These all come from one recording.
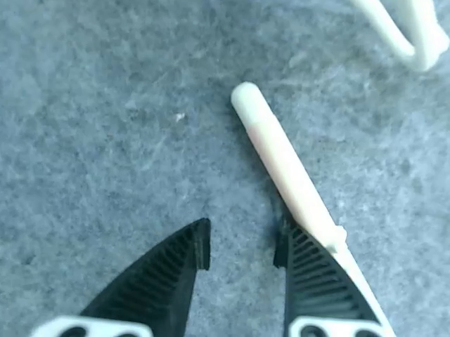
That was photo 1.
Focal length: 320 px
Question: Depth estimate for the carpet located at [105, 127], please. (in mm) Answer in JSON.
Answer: {"answer_mm": 121}

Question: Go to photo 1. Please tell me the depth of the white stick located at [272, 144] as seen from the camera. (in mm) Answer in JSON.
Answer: {"answer_mm": 112}

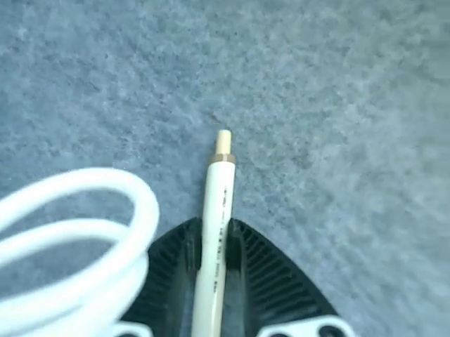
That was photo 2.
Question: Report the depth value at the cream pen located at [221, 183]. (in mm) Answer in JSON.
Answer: {"answer_mm": 115}

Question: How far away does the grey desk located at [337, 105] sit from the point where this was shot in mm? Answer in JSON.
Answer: {"answer_mm": 126}

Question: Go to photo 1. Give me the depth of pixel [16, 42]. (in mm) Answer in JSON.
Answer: {"answer_mm": 121}

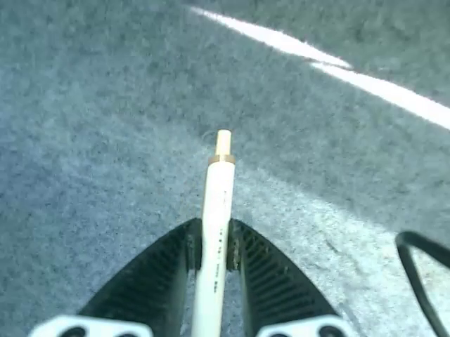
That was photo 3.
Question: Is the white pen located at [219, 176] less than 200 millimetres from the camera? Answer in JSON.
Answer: {"answer": true}

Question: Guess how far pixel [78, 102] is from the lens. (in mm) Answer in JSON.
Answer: {"answer_mm": 192}

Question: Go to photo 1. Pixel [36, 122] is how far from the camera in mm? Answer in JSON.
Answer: {"answer_mm": 122}

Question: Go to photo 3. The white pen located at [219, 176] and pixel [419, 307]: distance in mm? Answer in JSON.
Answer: {"answer_mm": 152}

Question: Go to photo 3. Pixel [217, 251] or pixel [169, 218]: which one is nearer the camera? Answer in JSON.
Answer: {"answer": "pixel [217, 251]"}

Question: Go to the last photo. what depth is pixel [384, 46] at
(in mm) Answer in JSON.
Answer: {"answer_mm": 181}

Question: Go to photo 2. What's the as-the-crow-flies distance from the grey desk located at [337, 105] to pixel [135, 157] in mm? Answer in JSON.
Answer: {"answer_mm": 84}

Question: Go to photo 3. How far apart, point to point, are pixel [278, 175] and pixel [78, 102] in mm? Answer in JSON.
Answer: {"answer_mm": 128}

